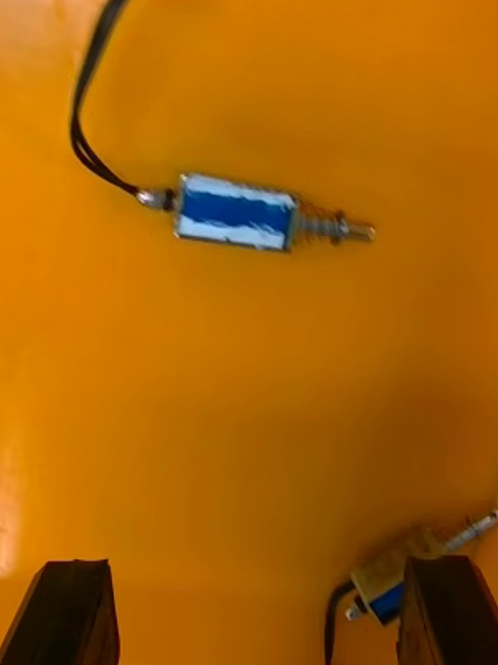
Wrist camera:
- how far away is the point at (259, 320) from the camera in this shot
(Unit: inches) Return JSON.
- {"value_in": 7.3}
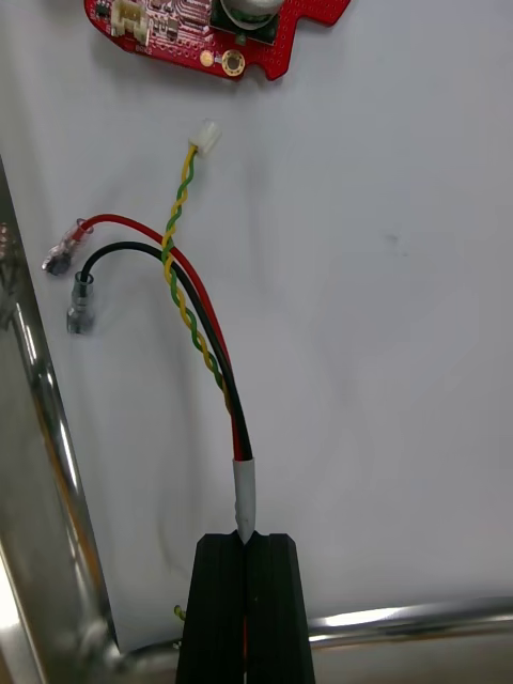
- how far away is the point at (436, 387) from the camera in this shot
(Unit: inches) Return JSON.
- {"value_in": 5.9}
